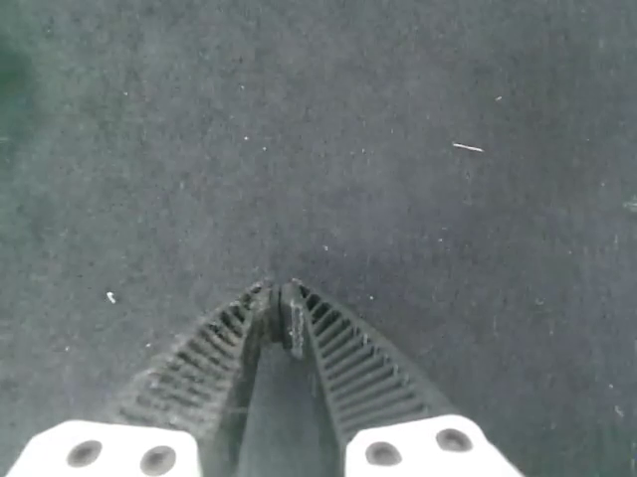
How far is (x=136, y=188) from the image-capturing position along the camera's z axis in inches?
5.52

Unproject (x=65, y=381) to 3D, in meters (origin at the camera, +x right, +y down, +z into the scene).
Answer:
(-0.076, 0.042, 0.132)

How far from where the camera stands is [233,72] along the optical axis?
0.145 metres

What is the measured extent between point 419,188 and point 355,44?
52mm

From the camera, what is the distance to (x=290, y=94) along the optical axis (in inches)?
5.75

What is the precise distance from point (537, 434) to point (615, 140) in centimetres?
10.1

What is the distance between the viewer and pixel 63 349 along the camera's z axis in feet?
0.438

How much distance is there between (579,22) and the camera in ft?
0.510

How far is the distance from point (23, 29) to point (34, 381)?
0.109 m

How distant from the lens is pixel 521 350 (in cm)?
14.4

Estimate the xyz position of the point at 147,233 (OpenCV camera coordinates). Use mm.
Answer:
(-55, -2, 140)

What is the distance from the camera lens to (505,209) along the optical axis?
0.485 ft

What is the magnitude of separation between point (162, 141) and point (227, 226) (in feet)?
0.110

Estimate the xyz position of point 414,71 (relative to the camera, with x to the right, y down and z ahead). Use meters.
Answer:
(0.030, -0.056, 0.150)

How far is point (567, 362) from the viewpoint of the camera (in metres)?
0.145

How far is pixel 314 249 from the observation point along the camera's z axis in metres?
0.143

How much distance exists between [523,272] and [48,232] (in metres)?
0.149

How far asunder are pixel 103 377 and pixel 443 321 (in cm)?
10.4
